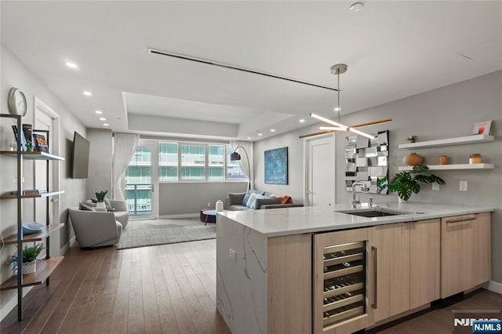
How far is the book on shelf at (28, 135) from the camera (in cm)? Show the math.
Endpoints: (27, 123), (29, 151)
Actual size: about 25.4 cm
Size in the image = sqrt((29 - 27)^2 + (151 - 123)^2) = 28 px
Focal length: about 250 px
Distance = focal length * actual size / size in the image = 250 * 25.4 / 28 = 226.8 cm
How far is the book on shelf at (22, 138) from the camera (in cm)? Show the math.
Endpoints: (17, 125), (22, 151)
Actual size: about 23.1 cm
Size in the image = sqrt((22 - 17)^2 + (151 - 125)^2) = 26 px
Distance = focal length * actual size / size in the image = 250 * 23.1 / 26 = 222.1 cm
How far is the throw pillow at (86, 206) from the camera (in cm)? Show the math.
Endpoints: (78, 206), (93, 207)
Actual size: about 27.1 cm
Size in the image = sqrt((93 - 78)^2 + (207 - 206)^2) = 15 px
Distance = focal length * actual size / size in the image = 250 * 27.1 / 15 = 451.7 cm
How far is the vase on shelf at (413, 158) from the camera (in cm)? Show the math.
Endpoints: (403, 159), (423, 159)
Actual size: about 27.2 cm
Size in the image = 423 - 403 = 20 px
Distance = focal length * actual size / size in the image = 250 * 27.2 / 20 = 340.0 cm
